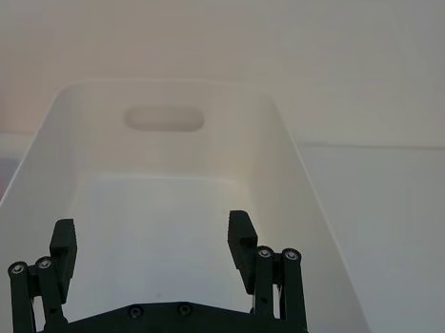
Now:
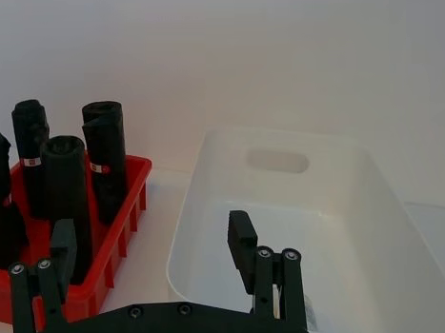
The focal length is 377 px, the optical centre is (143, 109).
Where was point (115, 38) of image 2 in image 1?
out of view
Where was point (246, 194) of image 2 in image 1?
[129, 163]
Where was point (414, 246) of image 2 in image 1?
[330, 264]
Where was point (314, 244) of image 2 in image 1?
[211, 224]
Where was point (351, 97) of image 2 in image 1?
[255, 24]
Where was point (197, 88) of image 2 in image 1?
[52, 24]
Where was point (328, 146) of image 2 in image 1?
[225, 96]
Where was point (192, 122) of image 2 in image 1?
[56, 71]
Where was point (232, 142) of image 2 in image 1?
[101, 100]
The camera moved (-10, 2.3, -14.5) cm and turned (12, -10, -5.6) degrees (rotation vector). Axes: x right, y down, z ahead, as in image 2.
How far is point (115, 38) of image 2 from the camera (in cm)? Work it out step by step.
Same point in image 1: out of view, so can't triangulate
Estimated depth ≈ 56.4 cm
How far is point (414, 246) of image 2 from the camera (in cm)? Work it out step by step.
Same point in image 1: (330, 264)
Lens distortion: small
Without the rotation = (330, 264) rotated by (-12, 10, 5.6) degrees = (429, 421)
Disparity in y = 421 - 246 = 175 px
Pixels from centre = 421 - 109 = 312 px
Depth = (focal length × move down - pixels from centre × move ahead) / disparity = (377 × 2.3 - 312 × (-14.5)) / 175 = (867.1 - (-4524)) / 175 = 5391.1 / 175 = 30.8 cm
